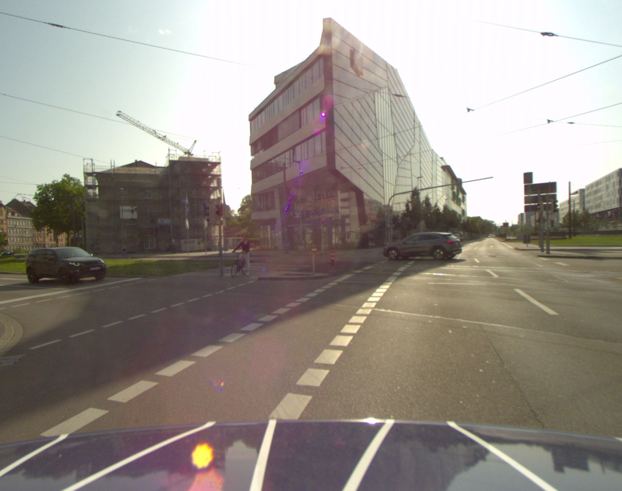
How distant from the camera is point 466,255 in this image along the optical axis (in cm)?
1918

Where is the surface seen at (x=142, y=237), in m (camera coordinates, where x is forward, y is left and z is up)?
(52.97, 27.15, 1.39)

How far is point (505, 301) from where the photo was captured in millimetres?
8324

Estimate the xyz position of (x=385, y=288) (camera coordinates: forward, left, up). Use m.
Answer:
(10.84, -2.17, -1.28)

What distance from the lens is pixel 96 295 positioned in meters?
11.6

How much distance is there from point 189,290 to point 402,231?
4871 cm

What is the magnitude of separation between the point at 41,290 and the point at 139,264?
11.7 m

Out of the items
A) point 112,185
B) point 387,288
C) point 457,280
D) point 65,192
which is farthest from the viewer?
point 65,192

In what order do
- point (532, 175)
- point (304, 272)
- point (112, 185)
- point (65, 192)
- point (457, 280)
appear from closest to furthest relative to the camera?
1. point (457, 280)
2. point (304, 272)
3. point (532, 175)
4. point (112, 185)
5. point (65, 192)

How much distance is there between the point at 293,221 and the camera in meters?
43.8

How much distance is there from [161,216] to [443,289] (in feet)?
173

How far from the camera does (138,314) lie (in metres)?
8.30

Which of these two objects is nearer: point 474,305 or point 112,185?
point 474,305

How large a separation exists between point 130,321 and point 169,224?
49.6 meters

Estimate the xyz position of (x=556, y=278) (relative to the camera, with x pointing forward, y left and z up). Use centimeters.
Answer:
(1193, -762, -103)

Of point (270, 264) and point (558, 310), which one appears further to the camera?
point (270, 264)

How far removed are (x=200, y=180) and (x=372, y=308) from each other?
2030 inches

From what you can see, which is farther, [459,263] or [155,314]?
[459,263]

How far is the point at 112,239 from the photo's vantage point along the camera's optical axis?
51.0m

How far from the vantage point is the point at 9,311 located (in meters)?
9.23

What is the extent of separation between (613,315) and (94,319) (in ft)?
35.1

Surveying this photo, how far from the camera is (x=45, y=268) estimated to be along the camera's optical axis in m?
14.7

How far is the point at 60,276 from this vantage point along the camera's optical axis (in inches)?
561
